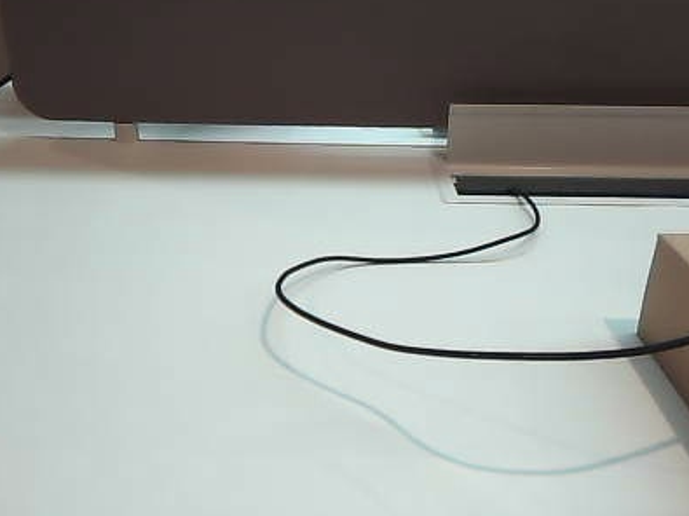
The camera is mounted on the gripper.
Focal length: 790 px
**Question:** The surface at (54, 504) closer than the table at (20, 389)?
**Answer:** Yes

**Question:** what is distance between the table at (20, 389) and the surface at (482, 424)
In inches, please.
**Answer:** 9.3 inches

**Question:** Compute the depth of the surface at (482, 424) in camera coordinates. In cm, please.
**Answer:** 38.9 centimetres

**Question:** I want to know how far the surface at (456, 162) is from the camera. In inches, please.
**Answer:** 29.8 inches

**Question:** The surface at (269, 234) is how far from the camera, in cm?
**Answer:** 59.4 centimetres

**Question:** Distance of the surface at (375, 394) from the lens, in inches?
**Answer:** 16.1 inches

